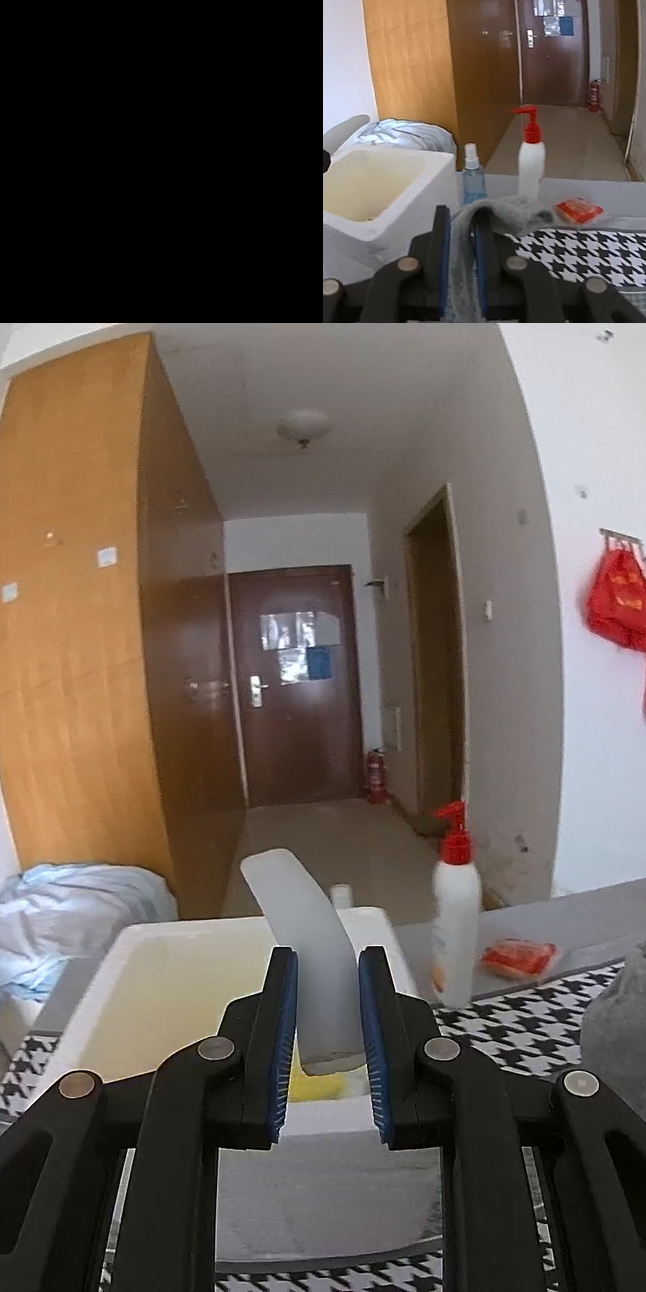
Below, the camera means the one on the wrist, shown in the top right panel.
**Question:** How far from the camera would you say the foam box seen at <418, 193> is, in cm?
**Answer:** 24.1

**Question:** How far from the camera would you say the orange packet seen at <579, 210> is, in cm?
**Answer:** 40.6

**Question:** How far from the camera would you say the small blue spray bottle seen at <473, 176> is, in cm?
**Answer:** 43.0

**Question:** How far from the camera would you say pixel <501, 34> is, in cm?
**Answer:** 237.2

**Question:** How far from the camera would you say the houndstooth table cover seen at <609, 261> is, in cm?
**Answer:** 32.8

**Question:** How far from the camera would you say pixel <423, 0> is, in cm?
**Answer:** 117.9

